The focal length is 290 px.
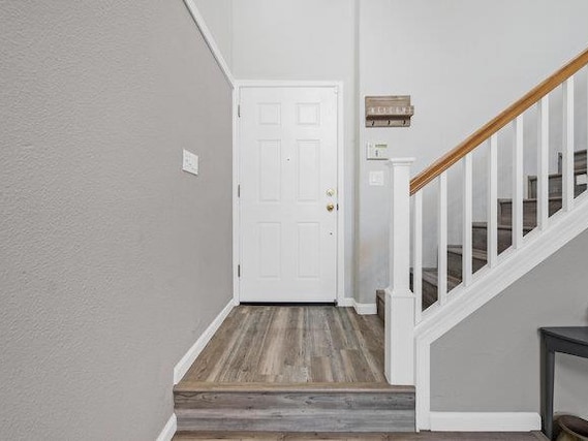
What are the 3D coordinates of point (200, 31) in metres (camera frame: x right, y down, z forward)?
(-0.57, -1.16, 1.80)

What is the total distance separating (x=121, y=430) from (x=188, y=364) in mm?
575

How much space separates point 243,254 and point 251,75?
167 centimetres

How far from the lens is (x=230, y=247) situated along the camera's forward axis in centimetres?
263

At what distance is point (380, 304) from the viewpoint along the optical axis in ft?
7.75

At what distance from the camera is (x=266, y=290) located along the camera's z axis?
108 inches

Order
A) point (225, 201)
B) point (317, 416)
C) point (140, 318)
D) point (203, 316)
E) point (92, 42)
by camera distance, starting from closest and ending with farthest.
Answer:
1. point (92, 42)
2. point (140, 318)
3. point (317, 416)
4. point (203, 316)
5. point (225, 201)

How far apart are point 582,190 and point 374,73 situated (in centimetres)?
180

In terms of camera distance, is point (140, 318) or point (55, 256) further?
point (140, 318)

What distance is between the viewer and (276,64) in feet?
8.89

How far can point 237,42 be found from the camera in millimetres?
2701

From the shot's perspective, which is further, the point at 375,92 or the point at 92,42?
the point at 375,92

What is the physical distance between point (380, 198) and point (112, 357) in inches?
86.1

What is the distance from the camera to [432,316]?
4.60ft

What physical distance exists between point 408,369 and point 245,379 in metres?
0.80

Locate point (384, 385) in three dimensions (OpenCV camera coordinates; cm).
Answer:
(44, 79, 139)

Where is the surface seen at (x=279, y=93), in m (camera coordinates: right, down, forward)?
(-0.13, -1.18, 2.72)

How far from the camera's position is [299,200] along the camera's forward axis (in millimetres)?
2738

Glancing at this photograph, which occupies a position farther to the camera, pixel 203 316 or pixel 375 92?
pixel 375 92

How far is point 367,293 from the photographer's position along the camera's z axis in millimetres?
2536

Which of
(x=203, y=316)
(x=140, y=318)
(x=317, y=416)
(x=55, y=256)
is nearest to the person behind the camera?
(x=55, y=256)

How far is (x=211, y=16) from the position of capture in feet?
6.84

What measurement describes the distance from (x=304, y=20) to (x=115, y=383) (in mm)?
3011
